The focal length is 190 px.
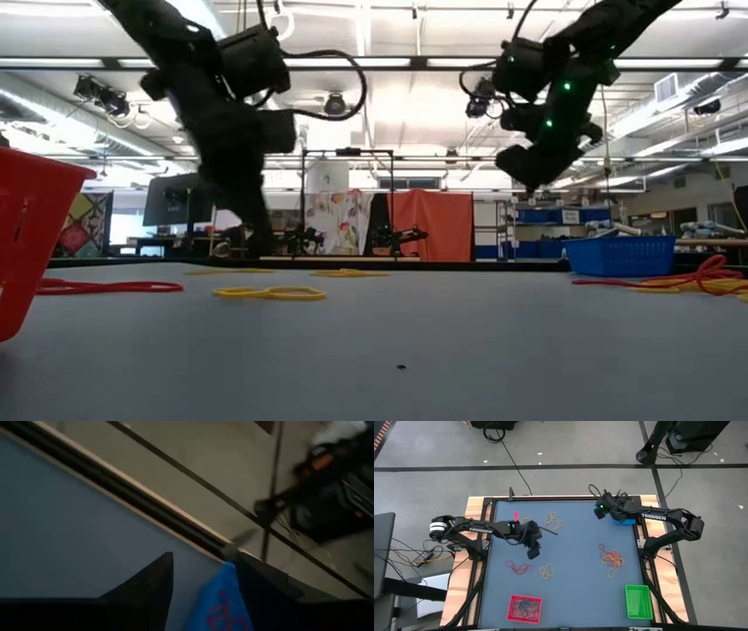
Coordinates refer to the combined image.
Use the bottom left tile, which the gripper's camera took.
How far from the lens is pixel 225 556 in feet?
0.901

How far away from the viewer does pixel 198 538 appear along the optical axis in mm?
279

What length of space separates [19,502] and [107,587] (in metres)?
0.131

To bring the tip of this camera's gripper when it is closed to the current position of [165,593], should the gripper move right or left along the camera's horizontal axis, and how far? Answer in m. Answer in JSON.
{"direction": "left", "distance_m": 0.020}

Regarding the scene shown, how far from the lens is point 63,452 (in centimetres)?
23.3

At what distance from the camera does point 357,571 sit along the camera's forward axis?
2.155m

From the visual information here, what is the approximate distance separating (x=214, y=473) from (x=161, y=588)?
174.5 cm

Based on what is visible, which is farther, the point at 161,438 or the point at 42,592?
the point at 161,438

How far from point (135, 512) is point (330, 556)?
239.2 cm

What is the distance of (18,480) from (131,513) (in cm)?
12.6

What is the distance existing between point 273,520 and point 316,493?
420 mm

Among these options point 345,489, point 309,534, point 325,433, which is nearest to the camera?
point 345,489

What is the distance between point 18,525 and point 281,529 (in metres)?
1.945

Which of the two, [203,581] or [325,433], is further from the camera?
[325,433]

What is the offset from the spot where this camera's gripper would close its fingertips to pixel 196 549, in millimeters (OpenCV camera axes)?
(2, 14, 172)

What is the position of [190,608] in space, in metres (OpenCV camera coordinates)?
(0.002, 0.104, 0.242)

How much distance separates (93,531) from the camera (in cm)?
22.5

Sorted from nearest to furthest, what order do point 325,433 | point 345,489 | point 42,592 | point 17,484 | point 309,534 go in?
point 42,592 → point 17,484 → point 345,489 → point 309,534 → point 325,433

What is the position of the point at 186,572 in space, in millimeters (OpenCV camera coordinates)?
(-2, 62, 260)

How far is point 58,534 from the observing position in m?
0.207

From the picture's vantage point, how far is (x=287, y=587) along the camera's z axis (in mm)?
67

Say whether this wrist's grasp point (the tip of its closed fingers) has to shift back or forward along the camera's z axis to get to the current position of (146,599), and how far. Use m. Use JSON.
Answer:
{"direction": "back", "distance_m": 0.051}

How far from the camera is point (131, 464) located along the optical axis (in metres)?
1.383

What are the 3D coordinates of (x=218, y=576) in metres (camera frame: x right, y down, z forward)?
(0.034, 0.056, 0.216)

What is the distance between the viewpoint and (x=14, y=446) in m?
0.222

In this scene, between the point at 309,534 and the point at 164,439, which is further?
the point at 309,534

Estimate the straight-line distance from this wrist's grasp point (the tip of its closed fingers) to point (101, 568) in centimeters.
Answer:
15.3
